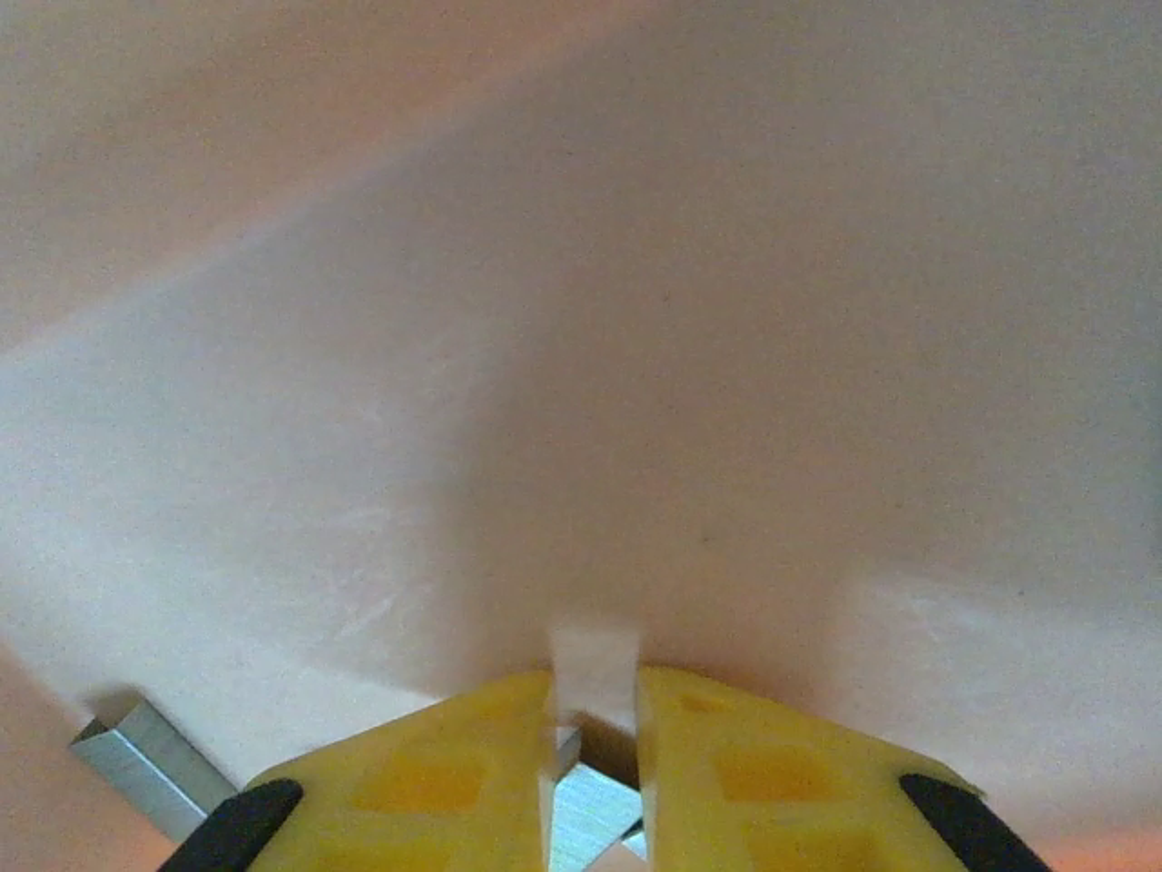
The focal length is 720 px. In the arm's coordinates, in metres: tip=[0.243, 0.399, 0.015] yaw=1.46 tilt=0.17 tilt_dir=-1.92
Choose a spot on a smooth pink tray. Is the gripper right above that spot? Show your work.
Smooth pink tray: pixel (763, 364)
Where the gripper would land: (596, 707)
Error right in the image ≈ 0.017 m
Error up in the image ≈ 0.047 m
Image right, in the arm's axes = (cos(yaw), sin(yaw)) = (cos(1.46), sin(1.46)) = (0.111, 0.994)
Image up, in the arm's axes = (-sin(yaw), cos(yaw)) = (-0.994, 0.111)
Move = error right × image right + error up × image up = 0.017 × (0.111, 0.994) + 0.047 × (-0.994, 0.111) = (-0.045, 0.022) m
Target = tip + move = (0.243, 0.399) + (-0.045, 0.022) = (0.198, 0.421) m
Length of the move = √((-0.045)² + 0.022²) = 0.050 m
Lined up (within 0.02 m)? 0.050 ≥ 0.02, so no
